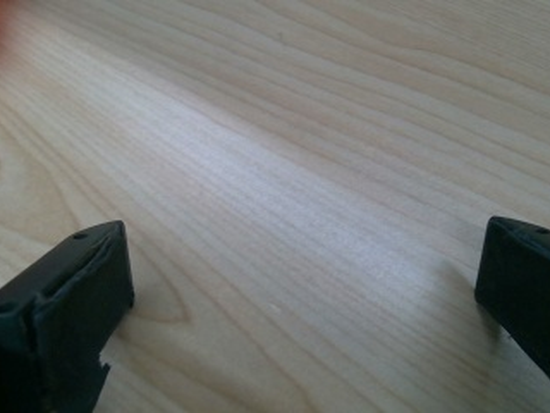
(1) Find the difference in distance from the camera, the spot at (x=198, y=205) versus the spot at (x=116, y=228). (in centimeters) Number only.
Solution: 3.5
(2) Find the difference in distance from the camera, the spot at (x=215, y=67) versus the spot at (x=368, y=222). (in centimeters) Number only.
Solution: 2.6
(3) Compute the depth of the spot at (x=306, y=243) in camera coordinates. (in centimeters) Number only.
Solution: 11.0
